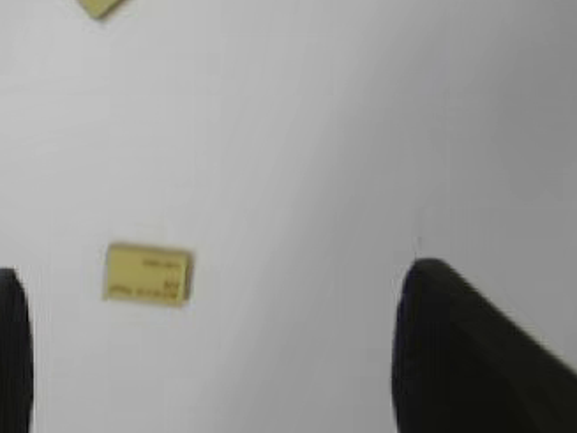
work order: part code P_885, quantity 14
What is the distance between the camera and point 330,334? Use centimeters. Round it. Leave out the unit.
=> 36
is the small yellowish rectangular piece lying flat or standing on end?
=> lying flat
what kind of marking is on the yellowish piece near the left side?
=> small, blurry dark printing
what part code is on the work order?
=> the part code is P_885.
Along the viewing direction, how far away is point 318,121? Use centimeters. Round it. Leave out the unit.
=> 34
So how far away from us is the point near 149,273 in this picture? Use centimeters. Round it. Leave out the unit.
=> 34
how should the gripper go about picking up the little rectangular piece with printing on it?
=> line the jaws up with its sides and close them gently.
